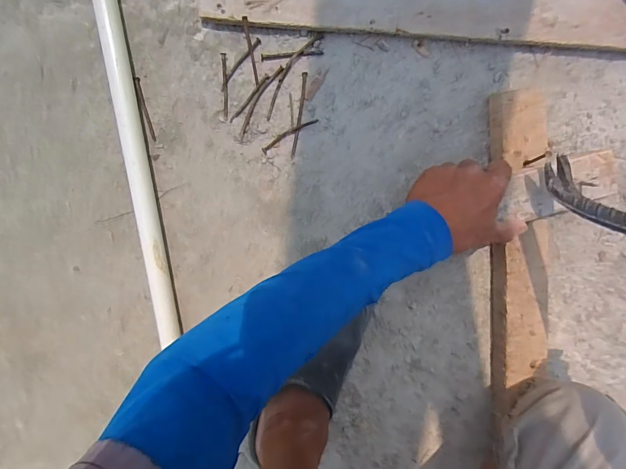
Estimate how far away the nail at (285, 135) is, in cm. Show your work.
Edges: (262, 152), (316, 119)
Actual span ≈ 7.9 cm
Span in pixels = sqrt((316 - 262)^2 + (152 - 119)^2) = 63 px
Focal length ≈ 370 px
Distance = focal length * actual span / span in pixels = 370 * 7.9 / 63 = 46.4 cm
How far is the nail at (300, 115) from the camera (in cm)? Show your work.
Edges: (305, 71), (294, 157)
Actual span ≈ 10.8 cm
Span in pixels = sqrt((305 - 294)^2 + (157 - 71)^2) = 87 px
Distance = focal length * actual span / span in pixels = 370 * 10.8 / 87 = 45.9 cm
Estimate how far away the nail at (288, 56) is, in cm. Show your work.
Edges: (260, 57), (323, 52)
Actual span ≈ 7.7 cm
Span in pixels = sqrt((323 - 260)^2 + (57 - 52)^2) = 63 px
Distance = focal length * actual span / span in pixels = 370 * 7.7 / 63 = 45.2 cm
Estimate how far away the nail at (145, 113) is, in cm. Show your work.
Edges: (135, 76), (153, 141)
Actual span ≈ 8.2 cm
Span in pixels = sqrt((153 - 135)^2 + (141 - 76)^2) = 67 px
Distance = focal length * actual span / span in pixels = 370 * 8.2 / 67 = 45.3 cm
